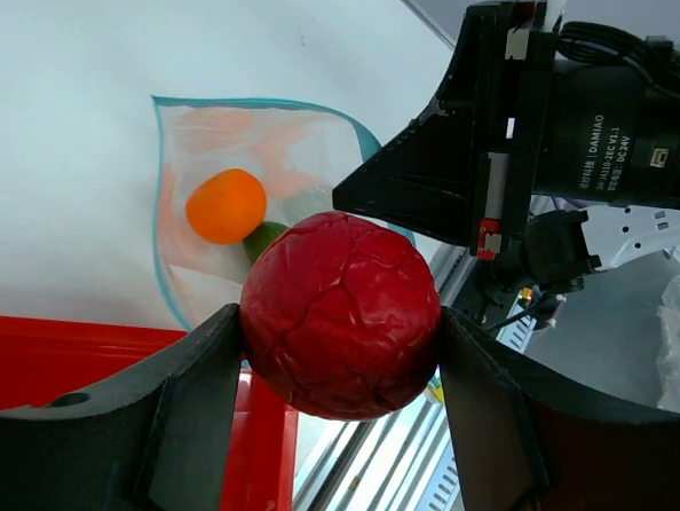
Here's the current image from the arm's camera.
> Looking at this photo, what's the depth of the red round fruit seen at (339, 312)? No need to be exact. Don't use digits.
Twelve centimetres.
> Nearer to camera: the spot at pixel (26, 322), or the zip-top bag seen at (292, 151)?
The spot at pixel (26, 322).
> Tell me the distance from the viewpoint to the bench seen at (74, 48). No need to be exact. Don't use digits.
Forty-five centimetres.
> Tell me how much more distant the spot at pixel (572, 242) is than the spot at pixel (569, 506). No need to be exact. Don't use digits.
Thirty-eight centimetres.
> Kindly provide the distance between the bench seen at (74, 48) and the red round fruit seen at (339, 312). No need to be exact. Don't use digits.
Forty-seven centimetres.
